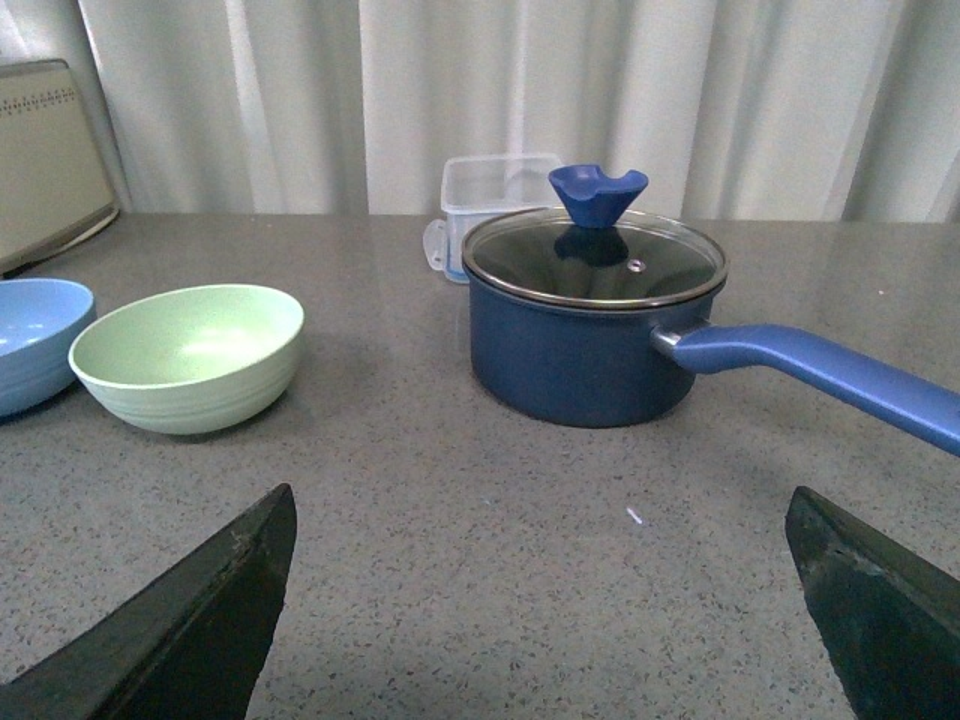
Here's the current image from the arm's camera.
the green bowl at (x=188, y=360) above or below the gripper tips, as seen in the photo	above
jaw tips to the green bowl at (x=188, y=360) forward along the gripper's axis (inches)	11.1
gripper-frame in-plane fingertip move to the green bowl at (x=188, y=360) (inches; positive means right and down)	[-8.3, 5.2]
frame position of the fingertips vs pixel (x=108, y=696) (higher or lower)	higher
